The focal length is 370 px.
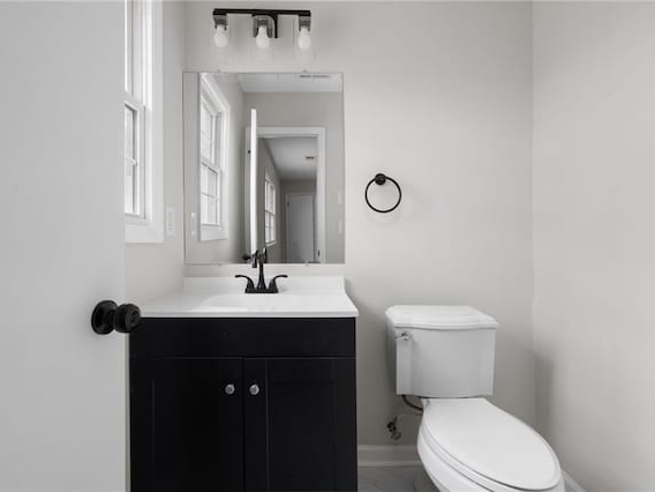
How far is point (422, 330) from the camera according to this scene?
1629mm

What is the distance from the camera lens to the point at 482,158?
6.41 feet

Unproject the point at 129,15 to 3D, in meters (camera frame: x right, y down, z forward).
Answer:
(-0.83, -0.96, 1.51)

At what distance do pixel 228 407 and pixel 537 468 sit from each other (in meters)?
1.00

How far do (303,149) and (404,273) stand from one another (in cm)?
83

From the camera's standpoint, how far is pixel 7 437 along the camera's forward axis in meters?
0.40

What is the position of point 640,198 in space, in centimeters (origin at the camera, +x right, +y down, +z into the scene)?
(109, -17, 134)

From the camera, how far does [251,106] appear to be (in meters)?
1.93

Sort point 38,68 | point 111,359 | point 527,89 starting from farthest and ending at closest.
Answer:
1. point 527,89
2. point 111,359
3. point 38,68

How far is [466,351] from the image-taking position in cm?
162

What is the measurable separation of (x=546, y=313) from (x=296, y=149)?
1498 mm

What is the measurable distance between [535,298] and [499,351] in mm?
329

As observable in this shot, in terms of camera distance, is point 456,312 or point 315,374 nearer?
point 315,374

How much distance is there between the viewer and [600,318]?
60.2 inches

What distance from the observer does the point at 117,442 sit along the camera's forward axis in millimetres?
614

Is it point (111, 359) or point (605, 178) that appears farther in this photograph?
point (605, 178)

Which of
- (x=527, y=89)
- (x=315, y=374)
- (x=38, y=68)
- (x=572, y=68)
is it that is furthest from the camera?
(x=527, y=89)

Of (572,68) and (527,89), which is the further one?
(527,89)

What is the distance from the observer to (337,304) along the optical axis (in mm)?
1553

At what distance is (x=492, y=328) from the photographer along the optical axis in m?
1.64

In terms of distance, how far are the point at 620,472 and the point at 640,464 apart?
118 millimetres

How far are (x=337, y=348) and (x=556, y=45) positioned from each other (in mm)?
1718

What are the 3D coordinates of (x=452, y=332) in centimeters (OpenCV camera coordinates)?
(53, 37, 162)
